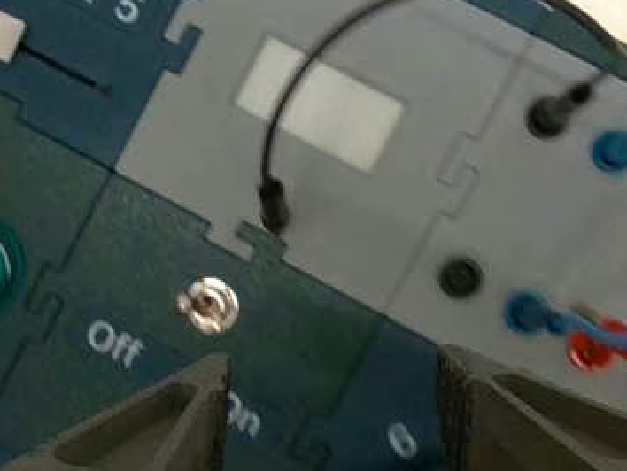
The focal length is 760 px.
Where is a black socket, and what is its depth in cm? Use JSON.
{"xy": [553, 114], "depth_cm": 23.2}
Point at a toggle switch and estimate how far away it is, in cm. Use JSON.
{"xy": [206, 307], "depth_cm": 24.4}
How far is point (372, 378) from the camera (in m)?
0.24
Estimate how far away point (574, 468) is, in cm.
8.8
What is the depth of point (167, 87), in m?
0.25
